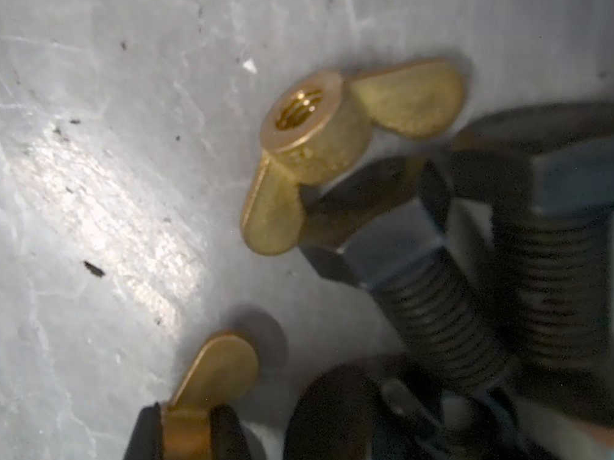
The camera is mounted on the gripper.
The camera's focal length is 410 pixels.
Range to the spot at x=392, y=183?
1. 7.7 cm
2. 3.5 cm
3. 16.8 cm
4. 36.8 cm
1. 7.7 cm

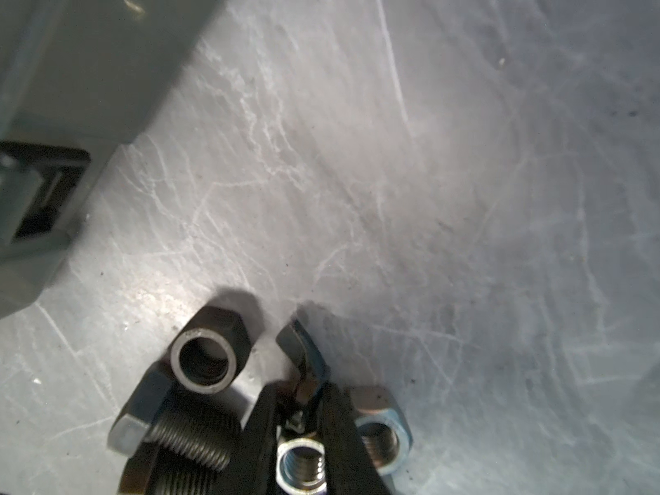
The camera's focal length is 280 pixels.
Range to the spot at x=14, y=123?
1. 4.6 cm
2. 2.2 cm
1. 4.6 cm

